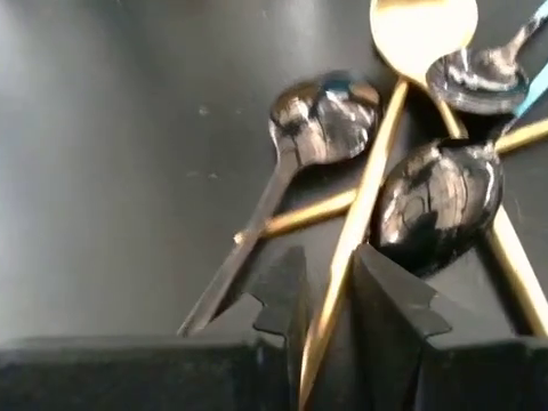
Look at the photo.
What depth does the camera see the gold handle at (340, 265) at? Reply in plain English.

Roughly 11.2 cm from the viewpoint.

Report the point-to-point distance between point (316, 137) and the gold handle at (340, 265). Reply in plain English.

The distance is about 4.5 cm.

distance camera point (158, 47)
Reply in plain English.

17.4 cm.

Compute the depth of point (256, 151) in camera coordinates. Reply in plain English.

14.4 cm or so.

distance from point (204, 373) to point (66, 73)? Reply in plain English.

I'd say 18.1 cm.

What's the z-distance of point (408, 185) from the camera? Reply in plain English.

11.4 cm from the camera.

